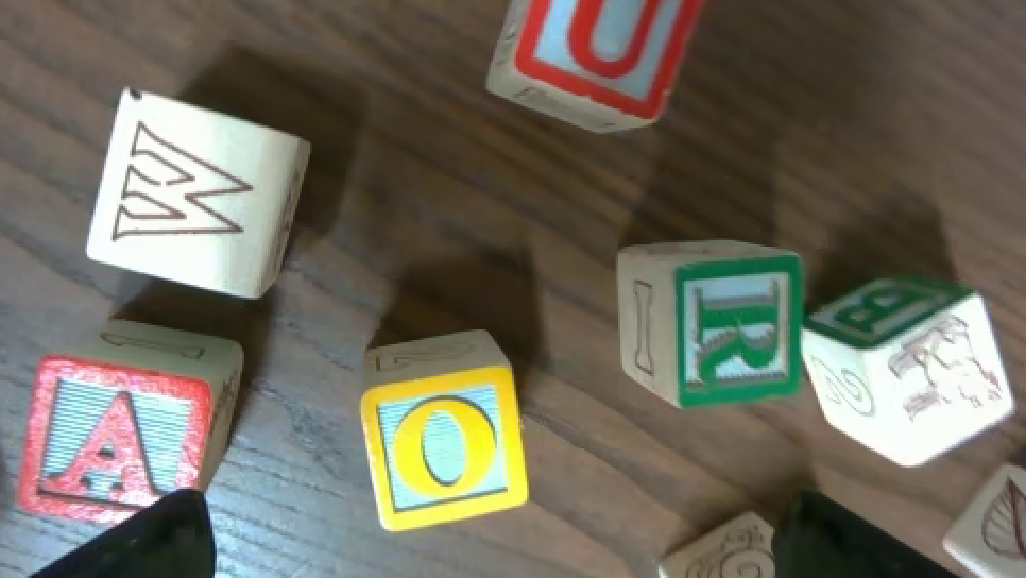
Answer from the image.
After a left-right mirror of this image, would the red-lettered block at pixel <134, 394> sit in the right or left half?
right
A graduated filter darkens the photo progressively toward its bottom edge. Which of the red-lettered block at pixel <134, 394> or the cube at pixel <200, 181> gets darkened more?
the red-lettered block
